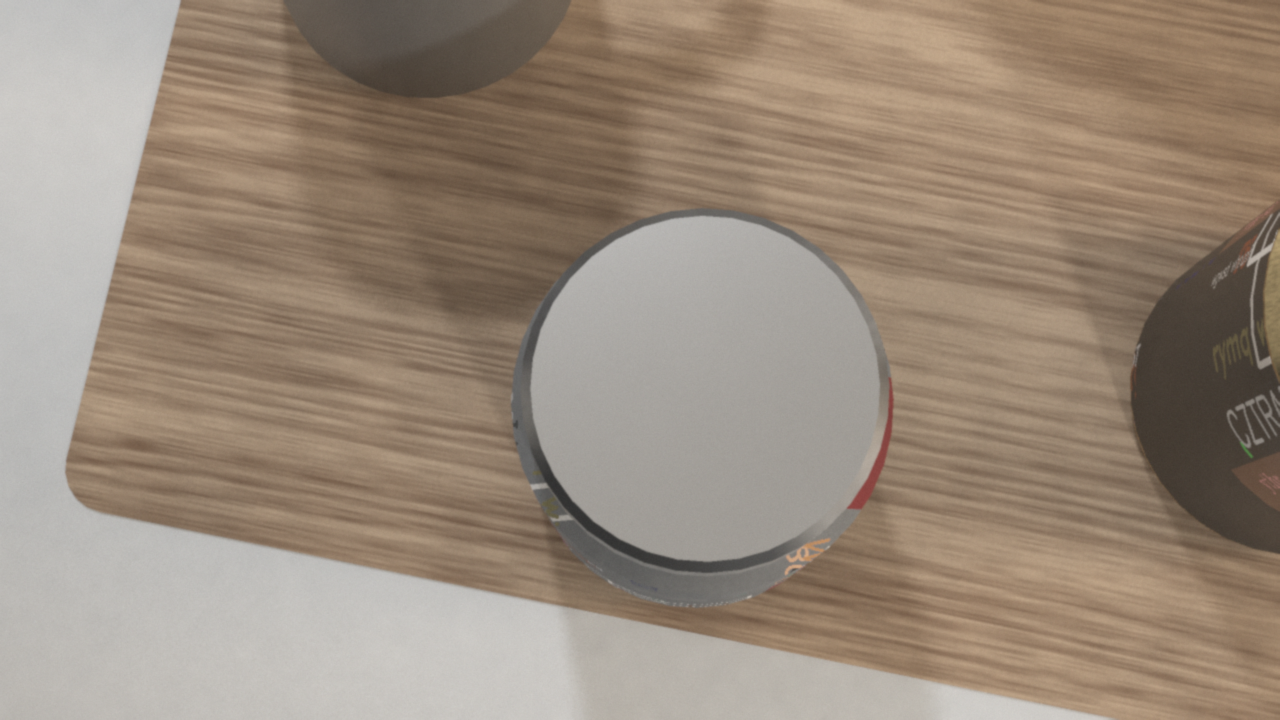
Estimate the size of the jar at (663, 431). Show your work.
True size ≈ 7.4 cm
Opposite edges: (548, 518), (855, 288)
Apparent size = √((855 - 548)² + (518 - 288)²) = 384 px
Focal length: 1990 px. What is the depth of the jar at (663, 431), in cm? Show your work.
Distance from the camera = focal length · true size / apparent size = 1990 · 7.4 / 384 = 38.3 cm
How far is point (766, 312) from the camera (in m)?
0.372
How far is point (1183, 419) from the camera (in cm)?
42.0
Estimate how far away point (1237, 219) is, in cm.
47.1
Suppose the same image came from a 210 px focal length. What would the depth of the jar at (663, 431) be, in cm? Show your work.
Distance from the camera = focal length · true size / apparent size = 210 · 7.4 / 384 = 4.0 cm
